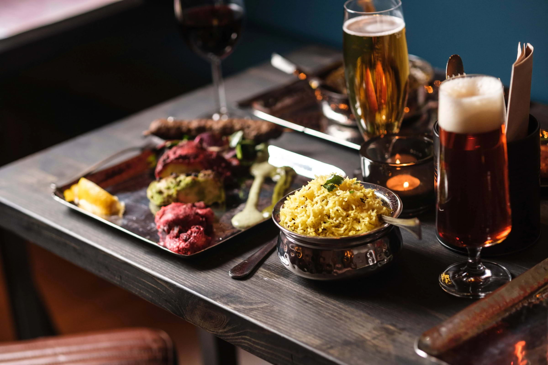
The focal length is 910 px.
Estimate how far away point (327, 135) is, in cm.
110.9
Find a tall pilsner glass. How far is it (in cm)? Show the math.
Location: (473, 180)
Edge pixels: (472, 75), (473, 296)
Apparent size = √((473 - 472)² + (296 - 75)²) = 221 px
Physical size ≈ 19.1 cm
Depth = focal length · physical size / apparent size = 910 · 19.1 / 221 = 78.6 cm
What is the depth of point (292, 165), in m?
1.07
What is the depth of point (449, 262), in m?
0.86
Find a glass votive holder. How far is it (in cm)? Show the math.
Location: (402, 168)
Edge pixels: (374, 138), (433, 204)
Apparent size = √((433 - 374)² + (204 - 138)²) = 89 px
Physical size ≈ 9.1 cm
Depth = focal length · physical size / apparent size = 910 · 9.1 / 89 = 93.0 cm
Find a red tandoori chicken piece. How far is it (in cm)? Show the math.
Location: (191, 161)
Edge pixels: (158, 161), (230, 162)
Apparent size = √((230 - 158)² + (162 - 161)²) = 72 px
Physical size ≈ 8.3 cm
Depth = focal length · physical size / apparent size = 910 · 8.3 / 72 = 104.9 cm
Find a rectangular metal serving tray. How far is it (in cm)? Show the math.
Location: (142, 176)
Edge pixels: (56, 200), (343, 174)
Apparent size = √((343 - 56)² + (200 - 174)²) = 288 px
Physical size ≈ 33.0 cm
Depth = focal length · physical size / apparent size = 910 · 33.0 / 288 = 104.3 cm
